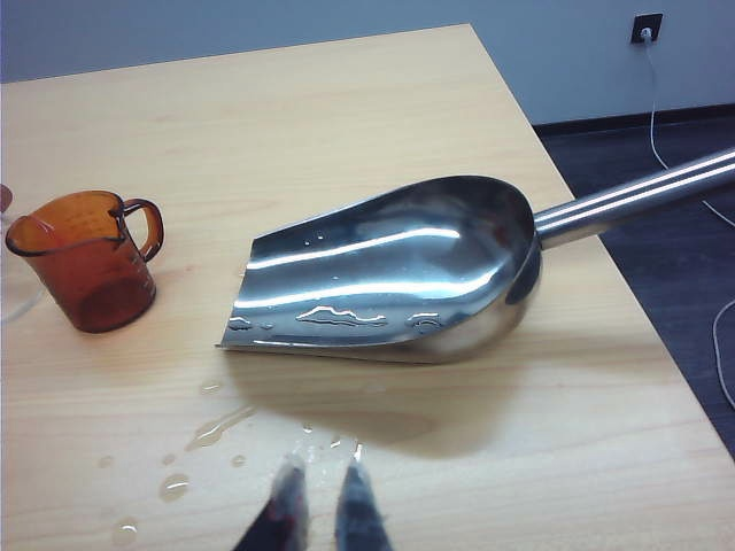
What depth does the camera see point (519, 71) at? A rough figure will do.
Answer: Approximately 1.83 m
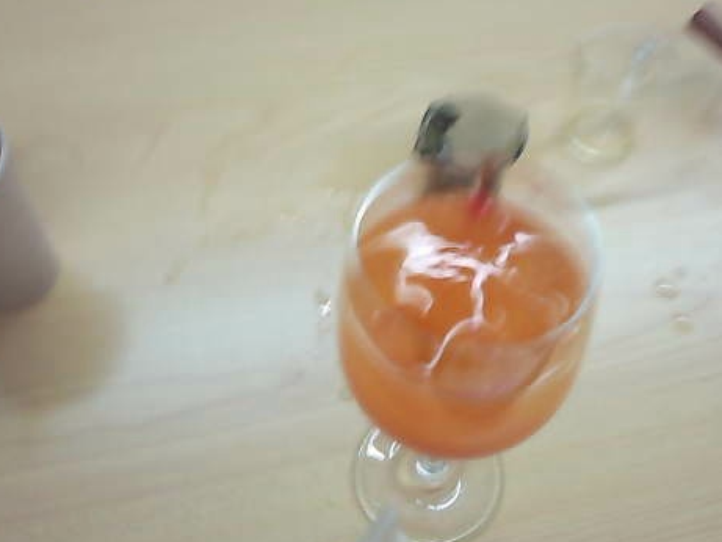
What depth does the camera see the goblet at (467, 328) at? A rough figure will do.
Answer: Approximately 0.19 m
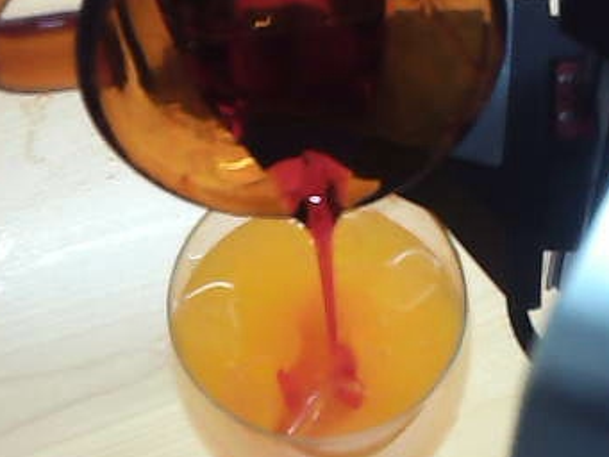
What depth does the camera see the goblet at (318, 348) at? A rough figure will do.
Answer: Approximately 0.19 m
